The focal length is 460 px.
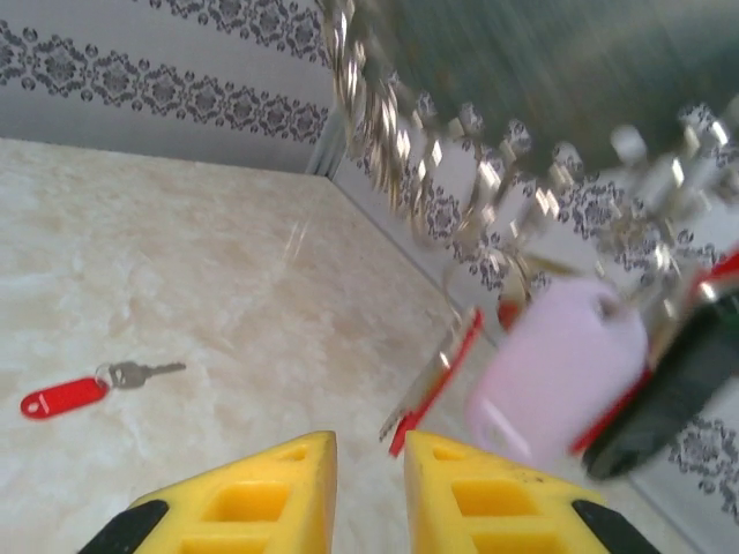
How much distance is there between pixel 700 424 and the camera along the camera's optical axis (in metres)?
0.472

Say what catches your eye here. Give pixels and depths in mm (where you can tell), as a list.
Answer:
- red tag (439,387)
- purple tag (560,359)
- table (64,396): 297 mm
- dark tag (676,387)

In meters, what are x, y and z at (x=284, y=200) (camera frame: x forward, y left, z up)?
(0.673, 0.126, 0.121)

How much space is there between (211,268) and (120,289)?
9.7cm

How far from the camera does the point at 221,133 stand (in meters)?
0.710

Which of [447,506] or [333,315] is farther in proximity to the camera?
[333,315]

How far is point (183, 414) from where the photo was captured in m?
0.326

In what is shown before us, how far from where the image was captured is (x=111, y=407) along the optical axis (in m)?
0.307

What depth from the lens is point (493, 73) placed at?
8.2cm

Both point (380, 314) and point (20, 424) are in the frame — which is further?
point (380, 314)

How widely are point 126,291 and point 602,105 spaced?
410 mm

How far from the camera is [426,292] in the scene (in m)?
0.634

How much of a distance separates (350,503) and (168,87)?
58.3 centimetres

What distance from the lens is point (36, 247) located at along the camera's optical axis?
39.1cm

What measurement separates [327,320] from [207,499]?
1.388ft

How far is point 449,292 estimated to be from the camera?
0.676 meters

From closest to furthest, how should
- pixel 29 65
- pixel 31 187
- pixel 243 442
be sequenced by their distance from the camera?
pixel 243 442
pixel 31 187
pixel 29 65

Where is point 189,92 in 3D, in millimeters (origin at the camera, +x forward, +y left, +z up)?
(644, 257, 270)
